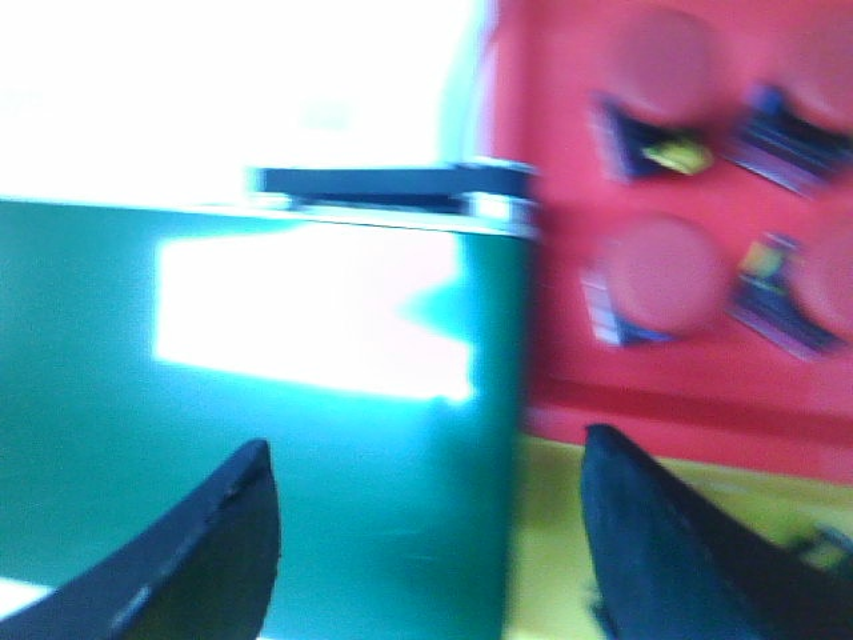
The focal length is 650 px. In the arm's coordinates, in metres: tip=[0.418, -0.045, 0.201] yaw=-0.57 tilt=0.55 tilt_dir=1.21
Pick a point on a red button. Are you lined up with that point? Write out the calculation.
Red button: at (668, 274)
Where the gripper would land: (479, 455)
Error right in the picture ≈ 0.063 m
Error up in the picture ≈ 0.057 m
Picture right, in the arm's axes = (cos(yaw), sin(yaw)) = (cos(-0.57), sin(-0.57)) = (0.842, -0.540)
Picture up, in the arm's axes = (-sin(yaw), cos(yaw)) = (0.540, 0.842)
Move = error right × picture right + error up × picture up = 0.063 × (0.842, -0.540) + 0.057 × (0.540, 0.842) = (0.084, 0.014) m
Goal = tip + move = (0.418, -0.045) + (0.084, 0.014) = (0.502, -0.031) m
Distance to move = √(0.084² + 0.014²) = 0.085 m
Lined up (within 0.02 m)? 0.085 ≥ 0.02, so no
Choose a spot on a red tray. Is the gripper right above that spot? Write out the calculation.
Red tray: at (721, 396)
Where the gripper would land: (479, 455)
Error right in the picture ≈ 0.099 m
Error up in the picture ≈ 0.020 m
Picture right, in the arm's axes = (cos(yaw), sin(yaw)) = (cos(-0.57), sin(-0.57)) = (0.842, -0.540)
Picture up, in the arm's axes = (-sin(yaw), cos(yaw)) = (0.540, 0.842)
Move = error right × picture right + error up × picture up = 0.099 × (0.842, -0.540) + 0.020 × (0.540, 0.842) = (0.094, -0.037) m
Goal = tip + move = (0.418, -0.045) + (0.094, -0.037) = (0.512, -0.082) m
Distance to move = √(0.094² + (-0.037)²) = 0.101 m
Lined up (within 0.02 m)? 0.101 ≥ 0.02, so no
